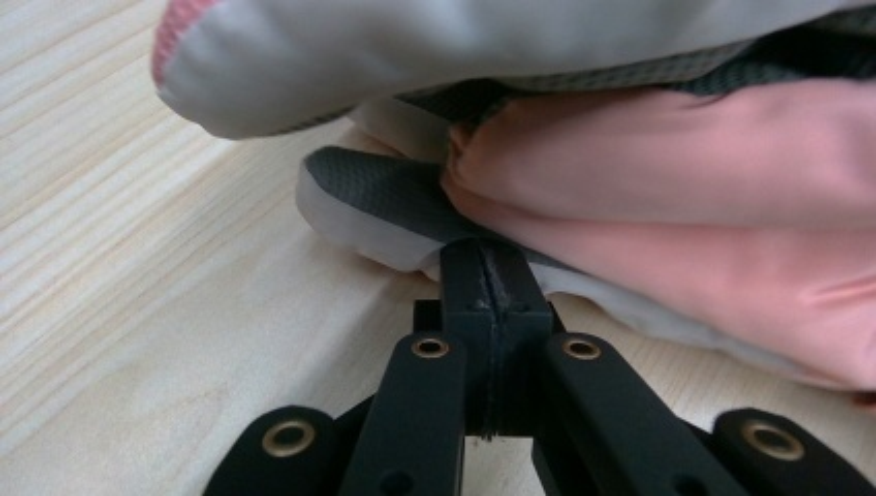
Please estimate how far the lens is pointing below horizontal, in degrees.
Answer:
66 degrees
